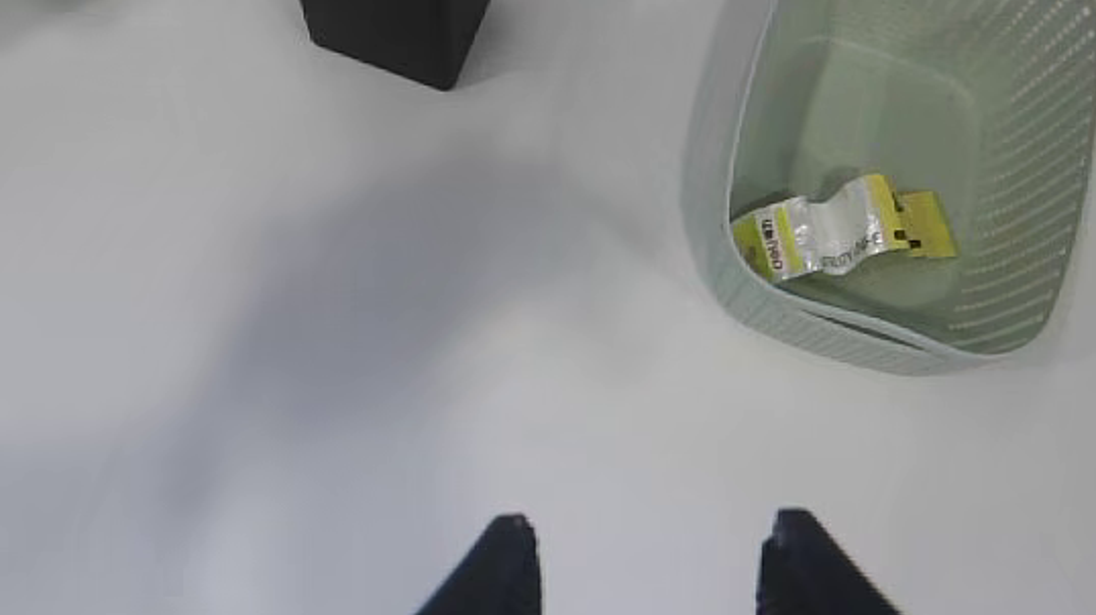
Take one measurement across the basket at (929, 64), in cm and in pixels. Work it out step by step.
Real span ≈ 17.4 cm
Edges: (748, 91), (1087, 177)
Span in pixels = √((1087 − 748)² + (177 − 91)²) = 350 px
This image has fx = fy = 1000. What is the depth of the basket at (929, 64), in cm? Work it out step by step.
Depth = focal length × real span ÷ span in pixels = 1000 × 17.4 ÷ 350 = 49.7 cm
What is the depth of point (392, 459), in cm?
45.4
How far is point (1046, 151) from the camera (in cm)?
48.2
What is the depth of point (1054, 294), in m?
0.421
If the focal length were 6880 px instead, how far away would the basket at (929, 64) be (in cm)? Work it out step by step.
Depth = focal length × real span ÷ span in pixels = 6880 × 17.4 ÷ 350 = 342.0 cm
